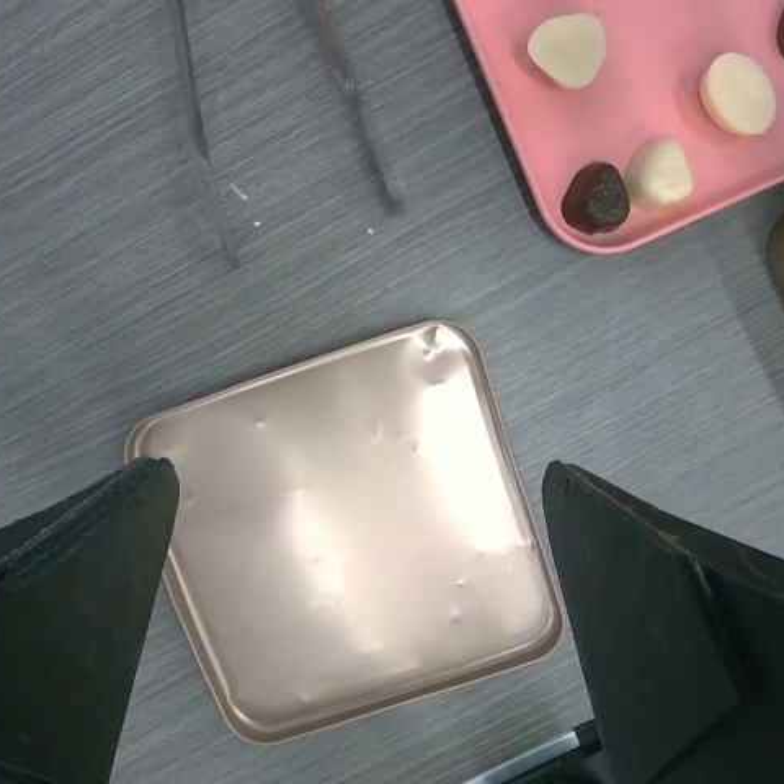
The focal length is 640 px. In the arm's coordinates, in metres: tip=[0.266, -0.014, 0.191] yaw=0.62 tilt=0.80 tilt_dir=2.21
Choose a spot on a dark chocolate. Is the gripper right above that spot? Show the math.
Dark chocolate: pixel (596, 195)
Where the gripper would land: (370, 403)
Gap right in the picture ~ 0.106 m
Gap up in the picture ~ 0.098 m
Picture right, in the arm's axes = (cos(yaw), sin(yaw)) = (cos(0.62), sin(0.62)) = (0.814, 0.581)
Picture up, in the arm's axes = (-sin(yaw), cos(yaw)) = (-0.581, 0.814)
Move = gap right * picture right + gap up * picture up = 0.106 * (0.814, 0.581) + 0.098 * (-0.581, 0.814) = (0.029, 0.141) m
Target = tip + move = (0.266, -0.014) + (0.029, 0.141) = (0.295, 0.127) m
Length of the move = sqrt(0.029**2 + 0.141**2) = 0.144 m
Lined up (within 0.02 m)? 0.144 >= 0.02, so no
